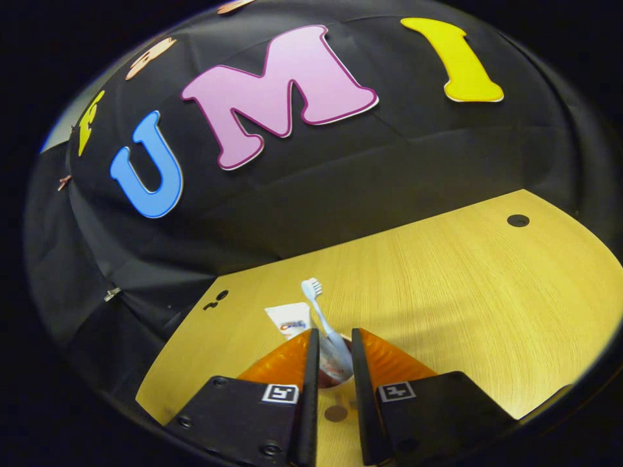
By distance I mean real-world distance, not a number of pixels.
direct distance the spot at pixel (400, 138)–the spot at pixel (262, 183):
30 centimeters.
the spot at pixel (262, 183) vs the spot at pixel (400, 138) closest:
The spot at pixel (400, 138).
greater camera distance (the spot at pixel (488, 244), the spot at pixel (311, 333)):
The spot at pixel (488, 244).
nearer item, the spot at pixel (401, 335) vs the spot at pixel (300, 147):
The spot at pixel (401, 335).
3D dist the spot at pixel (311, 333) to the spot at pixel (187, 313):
87 centimeters.
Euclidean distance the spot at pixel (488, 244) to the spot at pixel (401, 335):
23 centimeters.
